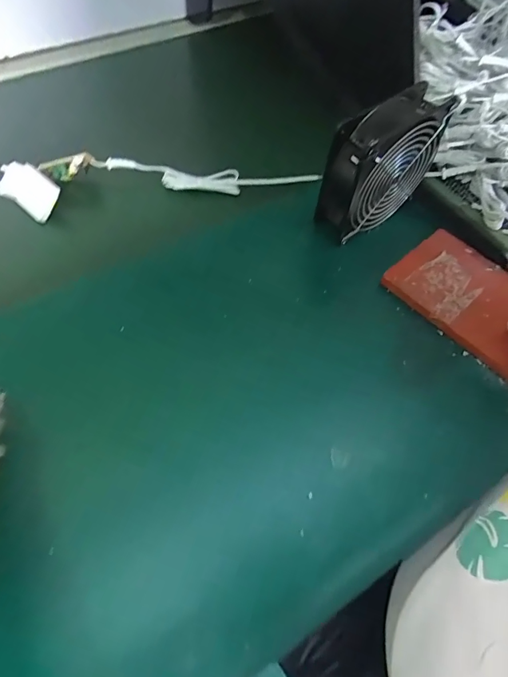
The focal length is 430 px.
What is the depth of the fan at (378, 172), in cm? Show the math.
Opposite edges: (417, 82), (342, 244)
Actual size ≈ 18.0 cm
Size in the image = sqrt((417 - 342)^2 + (244 - 82)^2) = 179 px
Depth = focal length * actual size / size in the image = 430 * 18.0 / 179 = 43.2 cm
